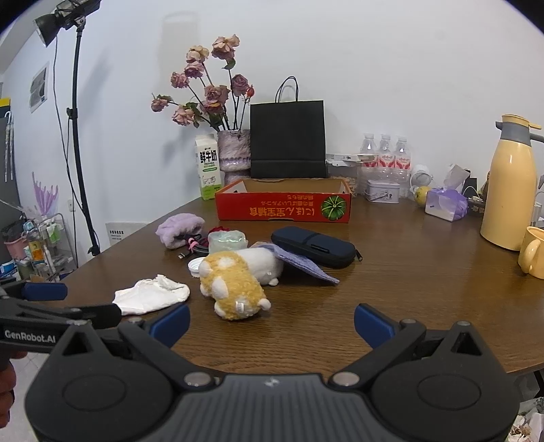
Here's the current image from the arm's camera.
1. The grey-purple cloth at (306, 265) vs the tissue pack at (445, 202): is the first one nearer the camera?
yes
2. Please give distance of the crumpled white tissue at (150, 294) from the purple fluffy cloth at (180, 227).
7.3 inches
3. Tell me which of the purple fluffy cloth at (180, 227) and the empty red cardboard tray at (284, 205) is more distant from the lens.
the empty red cardboard tray
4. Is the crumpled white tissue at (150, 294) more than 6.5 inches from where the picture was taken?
yes
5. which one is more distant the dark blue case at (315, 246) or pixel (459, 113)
pixel (459, 113)
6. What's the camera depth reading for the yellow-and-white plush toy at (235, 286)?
10.5 inches
